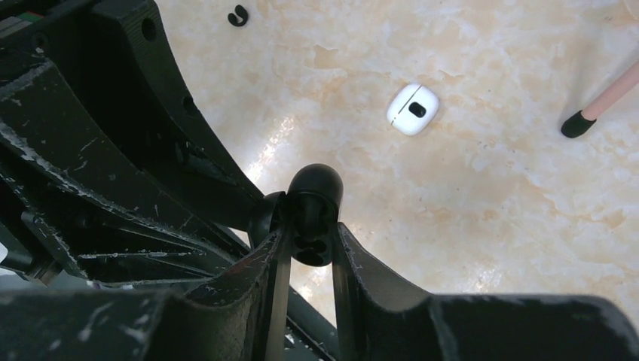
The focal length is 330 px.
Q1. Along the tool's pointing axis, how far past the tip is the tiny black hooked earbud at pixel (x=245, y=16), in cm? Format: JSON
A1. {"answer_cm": 36.0}

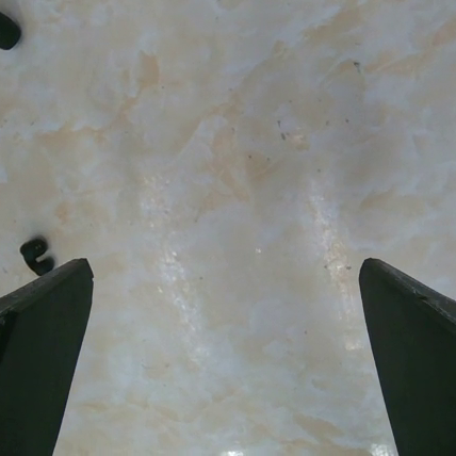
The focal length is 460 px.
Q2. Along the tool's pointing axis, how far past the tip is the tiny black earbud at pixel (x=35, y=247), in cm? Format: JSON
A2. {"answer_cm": 9.6}

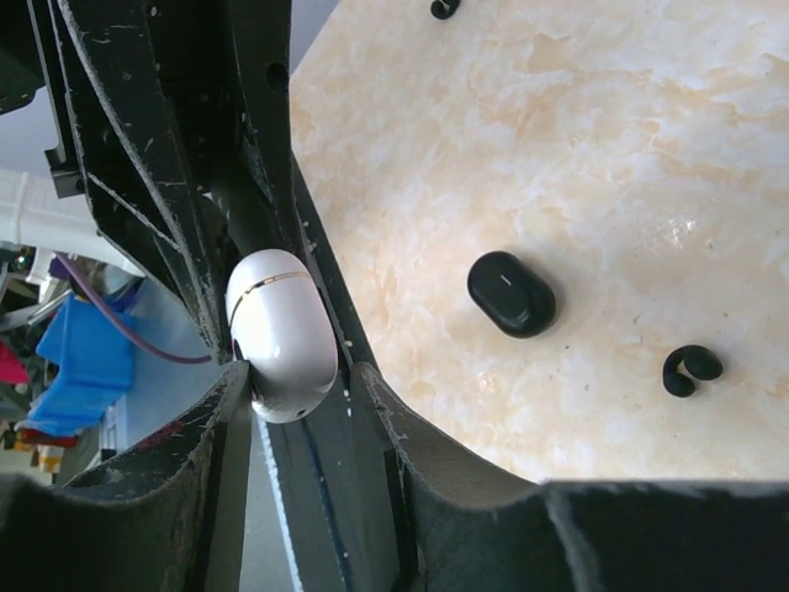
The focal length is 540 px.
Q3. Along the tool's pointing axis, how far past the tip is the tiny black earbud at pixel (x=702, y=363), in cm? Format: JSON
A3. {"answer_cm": 5.8}

